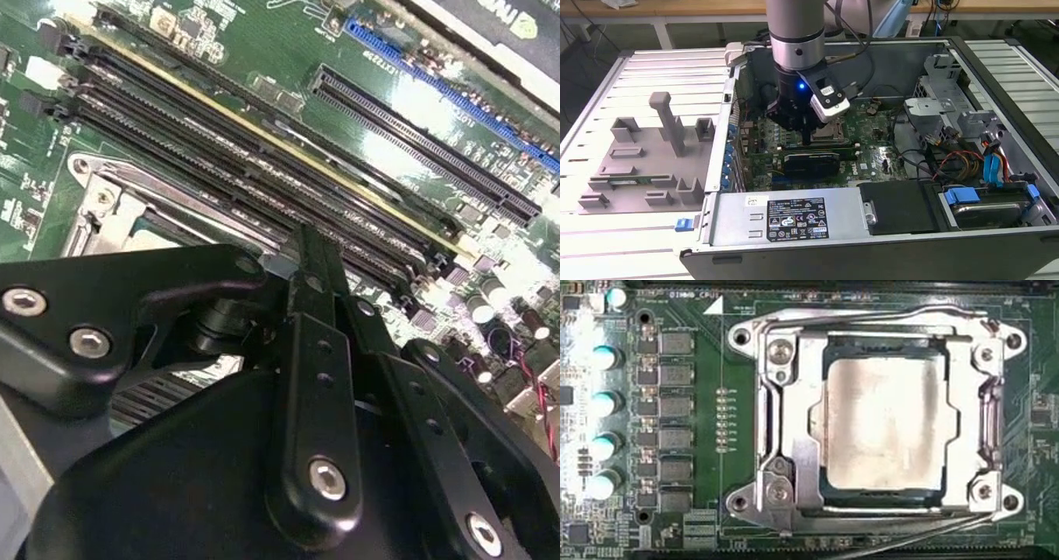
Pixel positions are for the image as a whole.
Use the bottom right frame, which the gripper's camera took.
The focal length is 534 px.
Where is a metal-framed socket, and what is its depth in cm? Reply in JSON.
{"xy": [775, 432], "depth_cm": 17.7}
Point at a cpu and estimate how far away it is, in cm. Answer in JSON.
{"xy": [883, 422], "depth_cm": 17.6}
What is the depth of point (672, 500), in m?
0.174
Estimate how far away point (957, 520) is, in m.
0.184
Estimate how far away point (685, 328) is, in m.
0.180
